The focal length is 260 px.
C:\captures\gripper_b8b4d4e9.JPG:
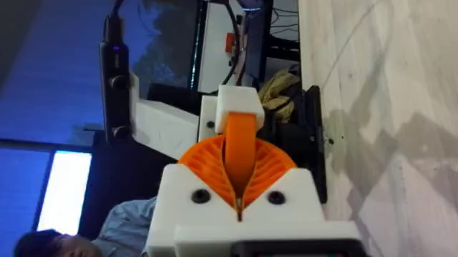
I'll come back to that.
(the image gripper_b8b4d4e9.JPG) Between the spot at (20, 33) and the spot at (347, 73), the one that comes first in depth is the spot at (347, 73).
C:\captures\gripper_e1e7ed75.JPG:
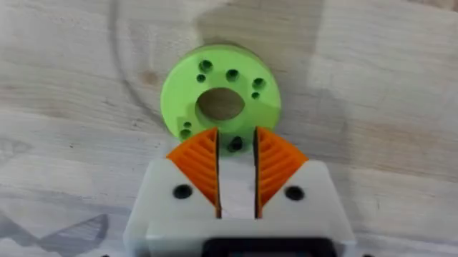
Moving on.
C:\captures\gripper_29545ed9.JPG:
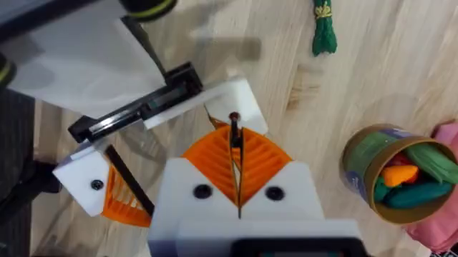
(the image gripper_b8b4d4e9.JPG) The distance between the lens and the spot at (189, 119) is 0.3 m.
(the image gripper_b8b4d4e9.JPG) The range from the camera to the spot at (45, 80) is 2.2 m.
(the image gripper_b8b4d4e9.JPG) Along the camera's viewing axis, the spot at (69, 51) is 2.2 m out.
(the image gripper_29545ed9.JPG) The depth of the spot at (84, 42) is 0.1 m.
